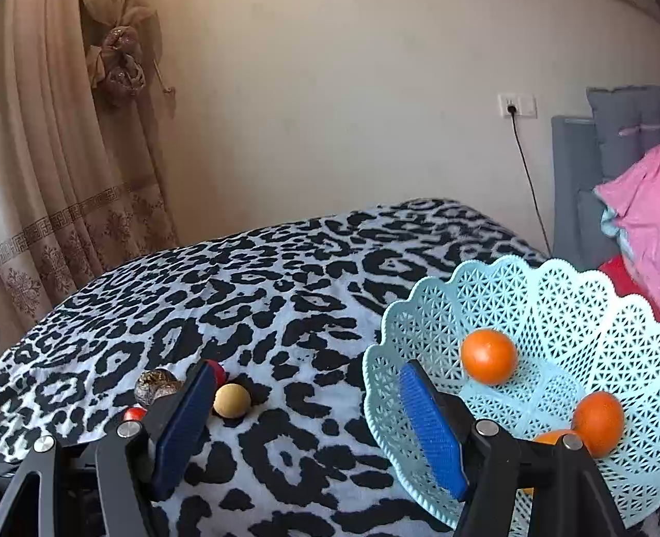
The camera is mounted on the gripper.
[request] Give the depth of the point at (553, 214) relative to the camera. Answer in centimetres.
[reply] Around 112.9 centimetres
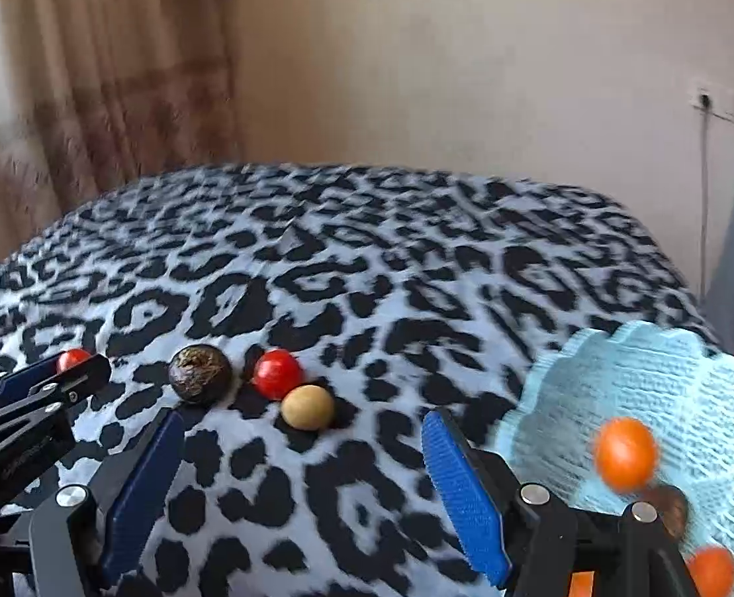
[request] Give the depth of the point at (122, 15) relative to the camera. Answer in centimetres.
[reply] Around 69.5 centimetres
